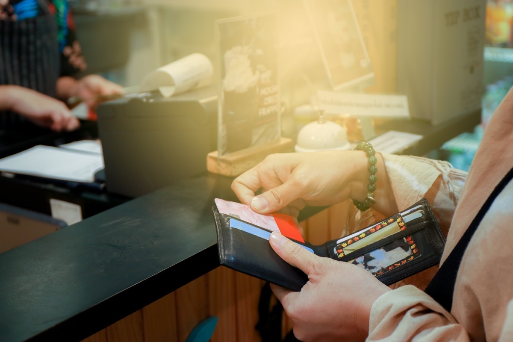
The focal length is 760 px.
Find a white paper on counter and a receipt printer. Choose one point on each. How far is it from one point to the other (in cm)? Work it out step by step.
White paper on counter: at (363, 104), depth ≈ 104.8 cm
Receipt printer: at (156, 139), depth ≈ 94.1 cm
Difference in the image plane ≈ 27.6 cm
Depth difference = 104.8 − 94.1 = 10.7 cm
Total distance = √(difference in the image plane² + depth difference²) = √(27.6² + 10.7²) = 29.6 cm
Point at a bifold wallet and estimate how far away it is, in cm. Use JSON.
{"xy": [358, 247], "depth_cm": 75.6}
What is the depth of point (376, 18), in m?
1.152
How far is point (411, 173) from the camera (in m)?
0.825
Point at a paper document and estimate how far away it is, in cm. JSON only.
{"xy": [394, 141], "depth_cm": 104.1}
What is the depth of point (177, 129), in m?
0.926
